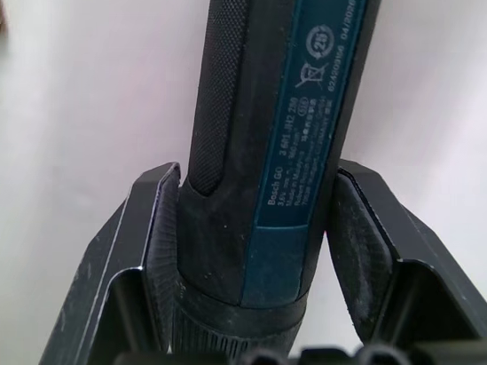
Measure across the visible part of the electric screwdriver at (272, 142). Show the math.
Physical size: about 3.3 cm
Endpoints: (193, 130), (340, 153)
Size in the image = sqrt((340 - 193)^2 + (153 - 130)^2) = 149 px
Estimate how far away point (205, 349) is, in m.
0.09
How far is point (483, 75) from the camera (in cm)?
8.8
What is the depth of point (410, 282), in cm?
6.1
